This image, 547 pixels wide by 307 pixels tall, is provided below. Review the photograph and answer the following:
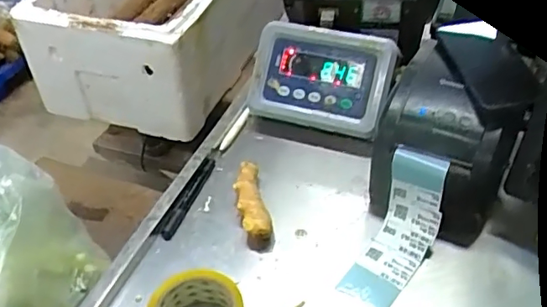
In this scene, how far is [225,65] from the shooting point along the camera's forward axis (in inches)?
45.39

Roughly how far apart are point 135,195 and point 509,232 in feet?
2.161

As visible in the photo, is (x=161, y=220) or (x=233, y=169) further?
(x=233, y=169)

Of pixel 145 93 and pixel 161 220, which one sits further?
pixel 145 93

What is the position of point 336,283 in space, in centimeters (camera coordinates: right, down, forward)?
(7.0, 14.5, 62.7)

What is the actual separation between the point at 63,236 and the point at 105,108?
1.283 ft

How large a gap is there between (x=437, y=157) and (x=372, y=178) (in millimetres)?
88

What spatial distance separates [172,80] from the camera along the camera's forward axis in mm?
1006

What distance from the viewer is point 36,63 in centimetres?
110.3

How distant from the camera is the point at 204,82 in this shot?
106.5cm

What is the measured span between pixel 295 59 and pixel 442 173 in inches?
11.42

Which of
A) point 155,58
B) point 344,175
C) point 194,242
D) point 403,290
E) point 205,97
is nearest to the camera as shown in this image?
point 403,290

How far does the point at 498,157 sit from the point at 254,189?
0.289m

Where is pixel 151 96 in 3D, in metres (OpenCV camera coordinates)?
(-0.225, -0.105, 1.041)

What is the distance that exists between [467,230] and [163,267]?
1.182ft

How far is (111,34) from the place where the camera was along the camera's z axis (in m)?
0.971

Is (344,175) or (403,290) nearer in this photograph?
(403,290)

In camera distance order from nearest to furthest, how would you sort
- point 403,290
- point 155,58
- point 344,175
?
point 403,290
point 344,175
point 155,58

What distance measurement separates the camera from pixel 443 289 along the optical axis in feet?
2.120

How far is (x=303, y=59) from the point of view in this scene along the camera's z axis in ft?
2.659

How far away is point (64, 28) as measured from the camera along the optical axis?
3.336 feet

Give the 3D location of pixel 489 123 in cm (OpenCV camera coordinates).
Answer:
(23.7, -3.3, 61.7)

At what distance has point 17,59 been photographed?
211.6cm
